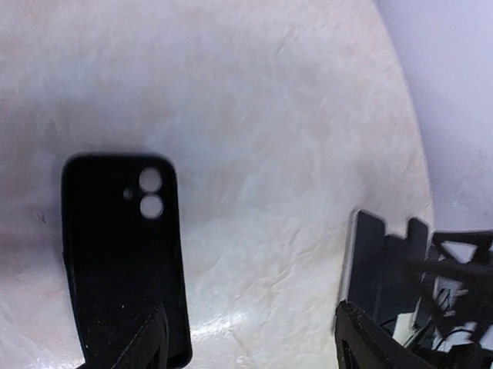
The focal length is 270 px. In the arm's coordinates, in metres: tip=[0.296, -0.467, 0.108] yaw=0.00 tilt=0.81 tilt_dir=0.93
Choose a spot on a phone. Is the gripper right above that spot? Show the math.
Phone: at (122, 247)
Where the gripper would land: (174, 279)
Offset right in the picture ≈ -0.036 m
Offset up in the picture ≈ 0.022 m
Picture right, in the arm's axes = (cos(yaw), sin(yaw)) = (cos(0.00), sin(0.00)) = (1.000, 0.000)
Picture up, in the arm's axes = (-sin(yaw), cos(yaw)) = (0.000, 1.000)
Move = offset right × picture right + offset up × picture up = -0.036 × (1.000, 0.000) + 0.022 × (0.000, 1.000) = (-0.036, 0.022) m
Goal = tip + move = (0.296, -0.467) + (-0.036, 0.022) = (0.260, -0.445) m
Length of the move = √((-0.036)² + 0.022²) = 0.042 m
Lined up (within 0.02 m)? 0.042 ≥ 0.02, so no
